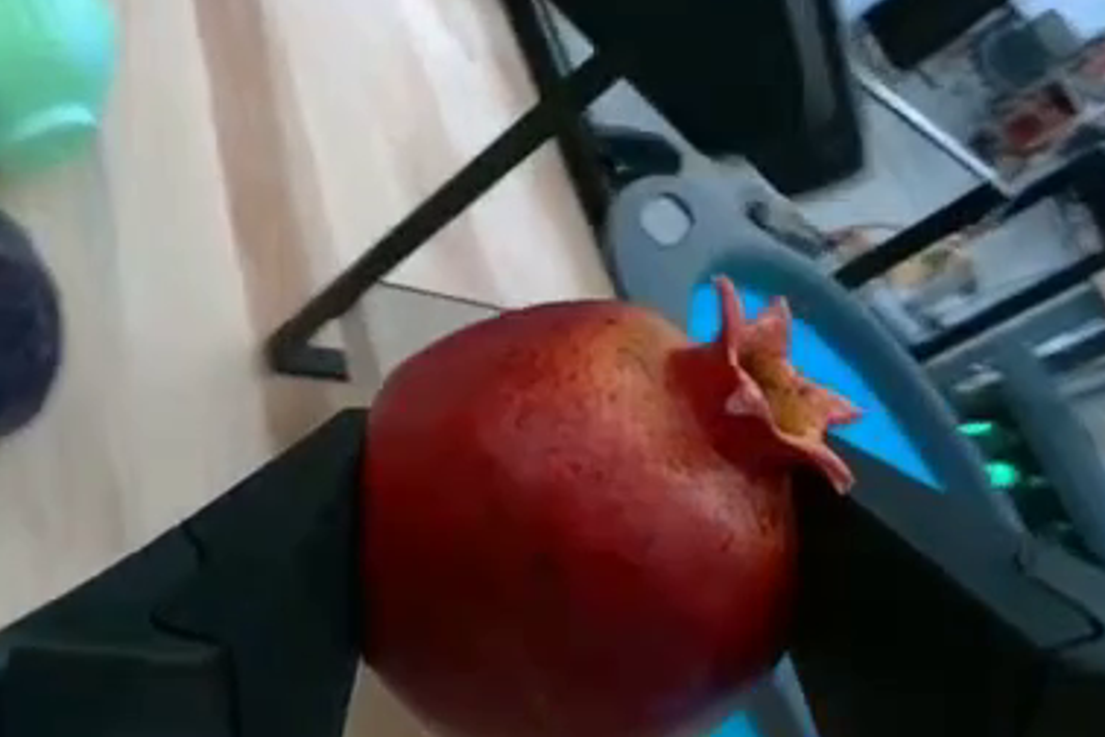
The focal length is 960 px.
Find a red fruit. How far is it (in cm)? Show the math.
Location: (583, 443)
Edges: (363, 529), (793, 529)
Span in the image = 793 - 363 = 430 px
Actual span ≈ 4.1 cm
Distance = focal length × actual span / span in the image = 960 × 4.1 / 430 = 9.2 cm
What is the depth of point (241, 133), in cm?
35.1
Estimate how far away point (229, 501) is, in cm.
8.0
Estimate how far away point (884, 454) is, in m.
0.330
